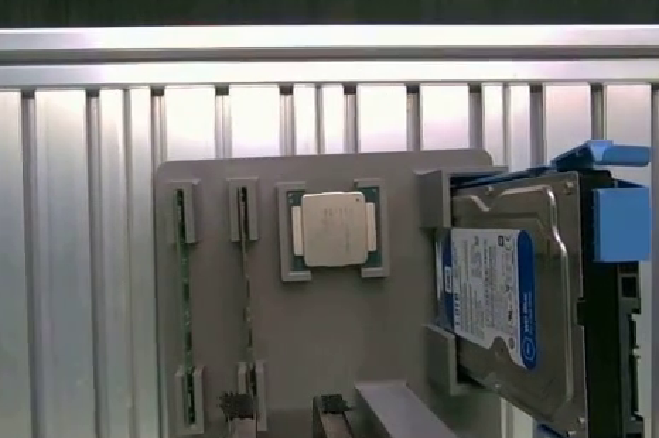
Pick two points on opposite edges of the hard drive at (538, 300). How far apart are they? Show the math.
True size ≈ 10.2 cm
Edges: (534, 173), (542, 424)
Apparent size = sqrt((542 - 534)^2 + (424 - 173)^2) = 251 px
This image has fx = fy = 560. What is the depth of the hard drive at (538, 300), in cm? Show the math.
Distance from the camera = focal length * true size / apparent size = 560 * 10.2 / 251 = 22.8 cm
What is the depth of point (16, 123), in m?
0.34
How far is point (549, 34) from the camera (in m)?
0.35
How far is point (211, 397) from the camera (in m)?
0.34
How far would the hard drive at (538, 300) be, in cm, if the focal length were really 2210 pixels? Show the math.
Distance from the camera = focal length * true size / apparent size = 2210 * 10.2 / 251 = 89.8 cm
